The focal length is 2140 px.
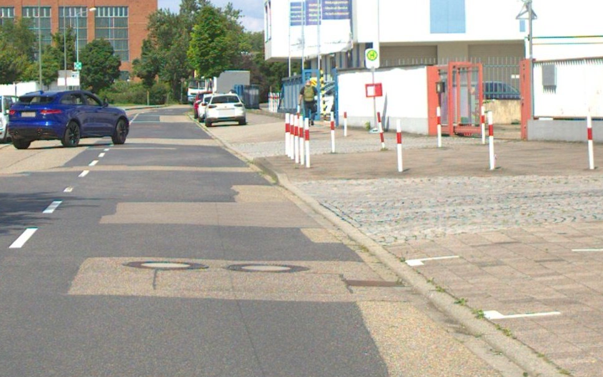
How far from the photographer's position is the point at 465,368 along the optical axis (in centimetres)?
1261

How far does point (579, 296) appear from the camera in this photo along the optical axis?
16.6 meters

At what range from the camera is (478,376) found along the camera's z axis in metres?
12.3

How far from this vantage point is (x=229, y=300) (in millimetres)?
16701

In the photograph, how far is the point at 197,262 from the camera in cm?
2033

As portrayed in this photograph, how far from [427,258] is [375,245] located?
6.47ft

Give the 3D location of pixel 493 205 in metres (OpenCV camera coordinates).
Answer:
(2.58, 0.22, 28.92)

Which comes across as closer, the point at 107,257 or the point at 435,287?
the point at 435,287

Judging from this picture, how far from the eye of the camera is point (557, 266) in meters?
19.0

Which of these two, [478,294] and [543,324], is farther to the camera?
[478,294]

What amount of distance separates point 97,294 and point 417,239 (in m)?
6.75

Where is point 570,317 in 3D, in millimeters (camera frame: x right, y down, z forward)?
(1884, 897, 15168)

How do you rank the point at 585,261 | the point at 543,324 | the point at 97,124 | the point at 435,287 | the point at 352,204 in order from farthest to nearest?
the point at 97,124 > the point at 352,204 > the point at 585,261 > the point at 435,287 > the point at 543,324

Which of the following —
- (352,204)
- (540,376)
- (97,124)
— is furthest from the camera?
(97,124)

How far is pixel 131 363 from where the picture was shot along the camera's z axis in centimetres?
1241

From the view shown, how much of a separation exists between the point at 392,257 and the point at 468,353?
25.4 feet

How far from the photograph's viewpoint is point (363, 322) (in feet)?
50.3

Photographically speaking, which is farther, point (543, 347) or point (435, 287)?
point (435, 287)

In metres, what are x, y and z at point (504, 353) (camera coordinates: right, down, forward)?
(1.27, 1.03, 13.54)

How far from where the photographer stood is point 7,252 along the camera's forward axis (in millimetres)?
21382

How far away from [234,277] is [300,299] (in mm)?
1848

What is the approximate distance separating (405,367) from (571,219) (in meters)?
13.0

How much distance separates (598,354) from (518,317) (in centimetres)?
234
